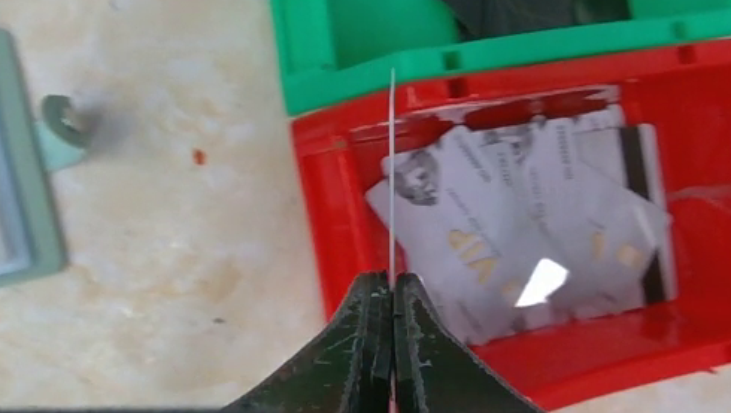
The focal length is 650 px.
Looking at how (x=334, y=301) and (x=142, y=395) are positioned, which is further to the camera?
(x=142, y=395)

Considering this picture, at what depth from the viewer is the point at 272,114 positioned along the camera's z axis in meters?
0.289

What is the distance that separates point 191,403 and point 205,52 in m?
0.152

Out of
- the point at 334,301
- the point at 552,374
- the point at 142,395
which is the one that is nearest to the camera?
the point at 552,374

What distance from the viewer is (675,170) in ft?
0.942

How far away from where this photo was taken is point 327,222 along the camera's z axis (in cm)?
25.5

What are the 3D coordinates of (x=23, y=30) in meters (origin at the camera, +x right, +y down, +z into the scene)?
(-0.143, -0.074, 0.277)

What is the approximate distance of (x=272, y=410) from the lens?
0.073 m

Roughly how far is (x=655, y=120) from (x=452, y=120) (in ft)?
0.328

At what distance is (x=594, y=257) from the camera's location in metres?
0.293

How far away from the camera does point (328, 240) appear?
0.256 metres

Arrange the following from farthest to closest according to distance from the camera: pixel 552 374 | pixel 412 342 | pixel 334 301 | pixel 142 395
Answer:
pixel 142 395, pixel 334 301, pixel 552 374, pixel 412 342

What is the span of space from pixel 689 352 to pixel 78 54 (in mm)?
273

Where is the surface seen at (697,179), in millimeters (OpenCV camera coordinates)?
(145, -12, 271)

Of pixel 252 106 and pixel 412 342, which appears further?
pixel 252 106

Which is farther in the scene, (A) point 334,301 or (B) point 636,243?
(B) point 636,243

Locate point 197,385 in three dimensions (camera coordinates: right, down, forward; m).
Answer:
(-0.071, 0.077, 0.283)

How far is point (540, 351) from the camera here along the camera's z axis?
265 mm

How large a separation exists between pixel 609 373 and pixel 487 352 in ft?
0.197

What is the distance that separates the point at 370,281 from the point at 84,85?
200 millimetres

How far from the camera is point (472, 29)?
0.945ft

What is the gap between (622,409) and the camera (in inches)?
12.13

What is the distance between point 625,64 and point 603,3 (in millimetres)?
84
